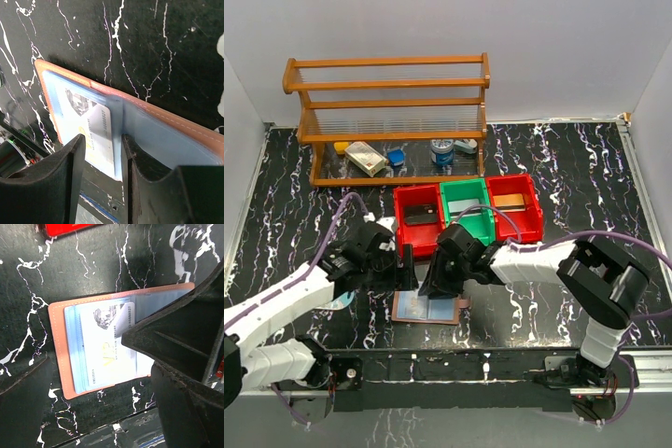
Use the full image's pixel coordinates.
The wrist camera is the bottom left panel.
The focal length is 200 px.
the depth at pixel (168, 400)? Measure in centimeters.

About 10.9 centimeters from the camera.

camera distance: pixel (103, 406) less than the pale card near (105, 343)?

no

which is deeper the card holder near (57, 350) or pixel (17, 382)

My answer is the card holder near (57, 350).

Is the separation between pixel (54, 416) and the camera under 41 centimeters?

yes

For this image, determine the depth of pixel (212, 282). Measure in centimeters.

12.6 centimeters, roughly.

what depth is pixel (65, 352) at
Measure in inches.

Maybe 7.6 inches.

